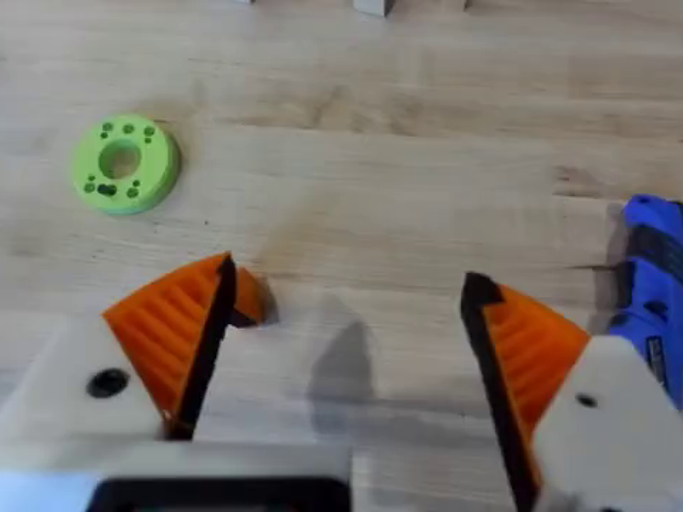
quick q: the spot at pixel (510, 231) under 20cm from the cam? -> no
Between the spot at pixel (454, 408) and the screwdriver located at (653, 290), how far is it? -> 16.3cm
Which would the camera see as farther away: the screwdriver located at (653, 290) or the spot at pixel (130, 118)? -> the spot at pixel (130, 118)
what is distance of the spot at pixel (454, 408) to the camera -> 38.8cm
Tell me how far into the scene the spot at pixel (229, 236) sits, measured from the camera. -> 43.6cm
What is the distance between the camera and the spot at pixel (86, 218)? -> 45.1cm
